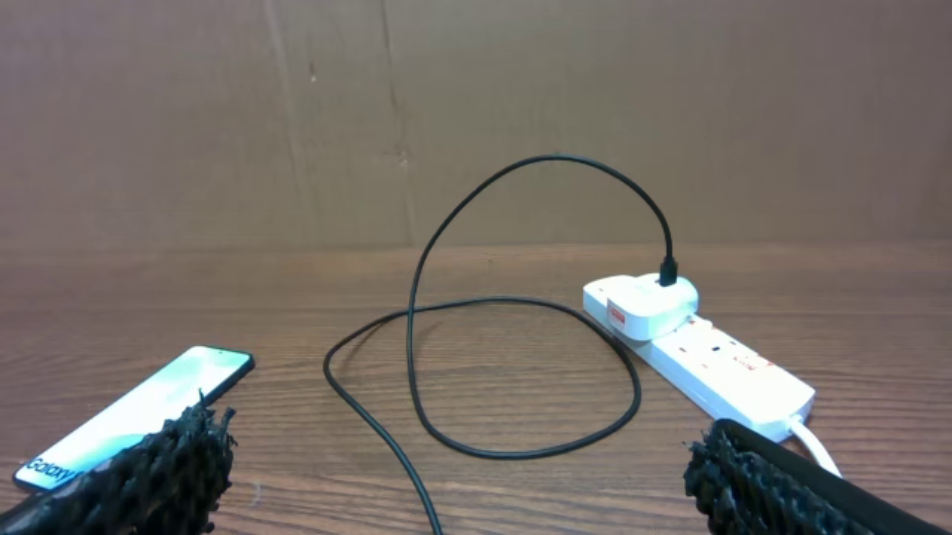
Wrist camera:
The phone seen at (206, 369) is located 40.3 centimetres from the end effector's fingertips.
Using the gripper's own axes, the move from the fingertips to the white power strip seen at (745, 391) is 18.3 centimetres right, 14.0 centimetres down and 18.7 centimetres forward.
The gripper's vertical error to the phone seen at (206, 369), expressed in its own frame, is 18.5 centimetres down.
